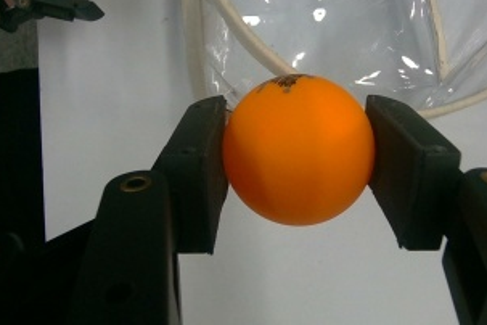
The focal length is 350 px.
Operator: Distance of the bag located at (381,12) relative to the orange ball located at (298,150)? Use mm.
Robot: approx 303 millimeters
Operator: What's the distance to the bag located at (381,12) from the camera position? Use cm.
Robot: 34.5 centimeters, roughly.
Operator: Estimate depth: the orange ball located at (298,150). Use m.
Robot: Its depth is about 0.087 meters.
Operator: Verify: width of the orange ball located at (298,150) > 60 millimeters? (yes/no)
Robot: No
